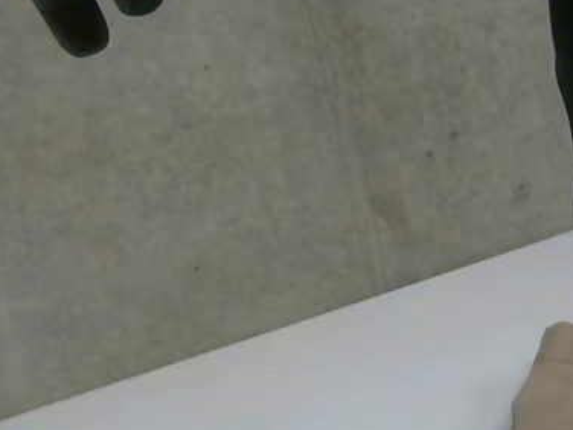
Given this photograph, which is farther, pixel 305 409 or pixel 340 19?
pixel 340 19

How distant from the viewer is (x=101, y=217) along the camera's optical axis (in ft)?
2.20

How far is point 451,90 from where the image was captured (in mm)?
716

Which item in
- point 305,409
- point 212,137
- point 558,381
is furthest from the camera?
point 212,137

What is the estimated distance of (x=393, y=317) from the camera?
0.68 metres

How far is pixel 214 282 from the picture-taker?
0.71 meters

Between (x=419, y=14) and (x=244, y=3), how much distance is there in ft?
0.68

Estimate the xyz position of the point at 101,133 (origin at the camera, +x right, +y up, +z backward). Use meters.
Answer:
(-0.200, 0.089, -0.653)

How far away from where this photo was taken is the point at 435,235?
2.453 feet

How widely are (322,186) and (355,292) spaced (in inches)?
5.49

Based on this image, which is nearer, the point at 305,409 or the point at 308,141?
the point at 305,409

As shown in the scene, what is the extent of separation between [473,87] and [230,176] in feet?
1.03

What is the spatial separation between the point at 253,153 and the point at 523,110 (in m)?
0.35

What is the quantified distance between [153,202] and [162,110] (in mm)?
102

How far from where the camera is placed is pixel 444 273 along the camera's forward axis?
75.6cm

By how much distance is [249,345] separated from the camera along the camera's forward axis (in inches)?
27.86

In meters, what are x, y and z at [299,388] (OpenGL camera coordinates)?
(0.013, -0.169, -0.593)

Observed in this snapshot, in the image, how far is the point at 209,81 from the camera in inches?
26.11

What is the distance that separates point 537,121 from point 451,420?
430 mm

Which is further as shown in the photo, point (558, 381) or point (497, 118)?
point (497, 118)

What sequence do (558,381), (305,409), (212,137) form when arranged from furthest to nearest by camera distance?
(212,137)
(305,409)
(558,381)

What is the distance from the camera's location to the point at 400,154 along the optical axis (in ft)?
2.36

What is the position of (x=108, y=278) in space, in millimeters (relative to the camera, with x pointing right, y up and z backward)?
(-199, -71, -686)
